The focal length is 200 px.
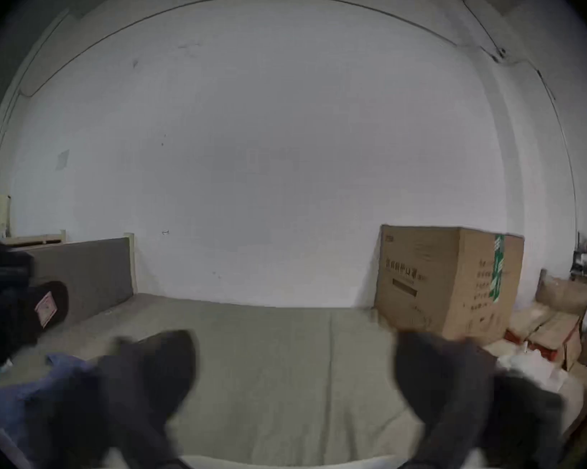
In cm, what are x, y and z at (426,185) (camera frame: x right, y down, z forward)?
(83.2, -31.5, 108.2)

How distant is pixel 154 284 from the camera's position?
1059mm

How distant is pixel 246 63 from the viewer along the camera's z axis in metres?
1.006

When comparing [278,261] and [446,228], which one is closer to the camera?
[446,228]

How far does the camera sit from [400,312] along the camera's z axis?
0.827 metres

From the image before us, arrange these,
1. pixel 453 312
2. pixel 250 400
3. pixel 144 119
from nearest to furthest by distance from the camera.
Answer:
1. pixel 250 400
2. pixel 453 312
3. pixel 144 119

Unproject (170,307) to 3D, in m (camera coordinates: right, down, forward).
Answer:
(-0.650, 0.383, 0.905)

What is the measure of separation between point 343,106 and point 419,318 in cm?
118.3

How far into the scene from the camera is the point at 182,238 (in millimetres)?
1060

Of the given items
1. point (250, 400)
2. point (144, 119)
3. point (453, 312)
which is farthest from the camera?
point (144, 119)

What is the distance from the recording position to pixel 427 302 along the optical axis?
64.5 centimetres

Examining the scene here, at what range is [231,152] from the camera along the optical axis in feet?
3.442

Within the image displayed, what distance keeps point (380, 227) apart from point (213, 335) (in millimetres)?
1014

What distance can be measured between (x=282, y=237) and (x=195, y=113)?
93.8 cm

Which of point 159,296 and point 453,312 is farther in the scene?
point 159,296

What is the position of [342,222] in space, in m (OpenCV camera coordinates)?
(0.267, -0.065, 1.097)

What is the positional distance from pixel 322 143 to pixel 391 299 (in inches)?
35.93

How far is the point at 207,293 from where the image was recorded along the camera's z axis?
107.8 centimetres

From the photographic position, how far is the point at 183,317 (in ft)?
2.692

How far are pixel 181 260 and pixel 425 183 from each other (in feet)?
5.080

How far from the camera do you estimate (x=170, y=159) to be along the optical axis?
3.389 feet

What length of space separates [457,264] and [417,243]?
0.250 m

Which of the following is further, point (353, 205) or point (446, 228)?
point (353, 205)
